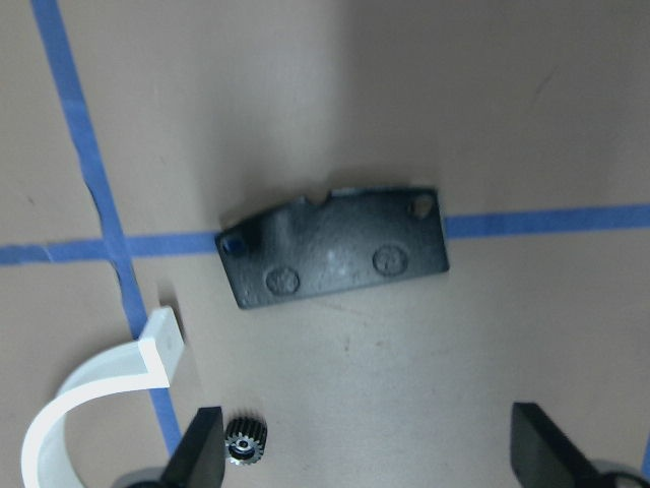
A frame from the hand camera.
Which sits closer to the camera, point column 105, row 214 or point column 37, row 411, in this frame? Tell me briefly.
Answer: Going with point column 105, row 214.
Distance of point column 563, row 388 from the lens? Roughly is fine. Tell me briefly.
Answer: I'd say 22 cm.
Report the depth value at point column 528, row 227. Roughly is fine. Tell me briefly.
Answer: Depth: 19 cm.
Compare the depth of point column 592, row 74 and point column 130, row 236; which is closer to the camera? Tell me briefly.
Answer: Looks like point column 592, row 74.
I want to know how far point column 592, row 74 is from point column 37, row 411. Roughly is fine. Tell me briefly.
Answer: Approximately 30 cm.
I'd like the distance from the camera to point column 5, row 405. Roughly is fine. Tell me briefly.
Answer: Depth: 25 cm.
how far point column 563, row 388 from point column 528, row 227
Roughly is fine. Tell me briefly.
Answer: approx 8 cm
